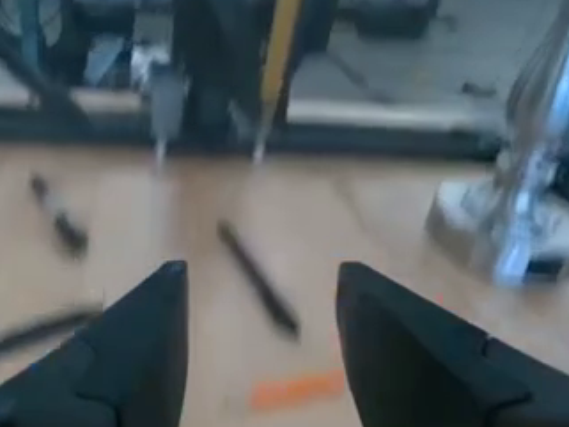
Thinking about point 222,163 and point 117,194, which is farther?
point 222,163

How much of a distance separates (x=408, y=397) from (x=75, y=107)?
59.6 centimetres

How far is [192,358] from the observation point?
0.349 meters

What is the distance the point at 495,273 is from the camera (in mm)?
489

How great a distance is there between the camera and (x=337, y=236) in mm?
511

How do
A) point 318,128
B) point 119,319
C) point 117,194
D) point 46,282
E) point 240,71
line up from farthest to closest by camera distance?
point 318,128, point 117,194, point 46,282, point 240,71, point 119,319

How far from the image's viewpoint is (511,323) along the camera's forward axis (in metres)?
0.439

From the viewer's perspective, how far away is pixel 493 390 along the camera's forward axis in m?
0.066

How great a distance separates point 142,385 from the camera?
0.202ft

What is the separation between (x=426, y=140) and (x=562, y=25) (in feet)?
0.876

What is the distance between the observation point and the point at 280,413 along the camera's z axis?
32.4 centimetres

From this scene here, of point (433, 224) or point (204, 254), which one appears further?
point (433, 224)

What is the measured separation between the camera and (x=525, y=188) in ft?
1.643

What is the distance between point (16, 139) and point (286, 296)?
0.356m

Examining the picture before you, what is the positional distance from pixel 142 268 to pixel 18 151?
24.5 cm

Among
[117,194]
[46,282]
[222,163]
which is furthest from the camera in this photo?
[222,163]

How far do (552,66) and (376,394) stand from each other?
1.411ft

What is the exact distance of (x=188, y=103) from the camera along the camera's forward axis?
61.7 centimetres

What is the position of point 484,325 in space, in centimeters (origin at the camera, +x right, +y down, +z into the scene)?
(14.1, 7.9, 43.1)

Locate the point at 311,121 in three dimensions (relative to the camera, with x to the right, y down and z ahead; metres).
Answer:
(0.030, -0.113, 0.711)

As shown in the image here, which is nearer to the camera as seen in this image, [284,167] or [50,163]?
[50,163]

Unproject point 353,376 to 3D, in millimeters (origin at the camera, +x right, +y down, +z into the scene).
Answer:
(11, 27, 99)
